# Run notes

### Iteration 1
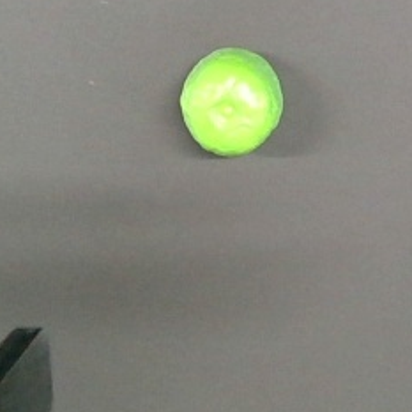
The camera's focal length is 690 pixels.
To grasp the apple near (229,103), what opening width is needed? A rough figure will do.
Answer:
7 centimeters
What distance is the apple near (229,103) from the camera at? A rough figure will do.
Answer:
45 centimeters

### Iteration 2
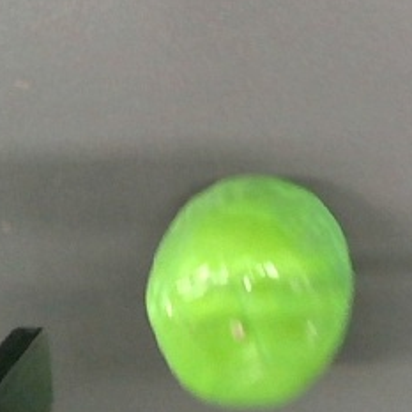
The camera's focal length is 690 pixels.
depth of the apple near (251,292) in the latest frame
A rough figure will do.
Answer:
20 centimeters
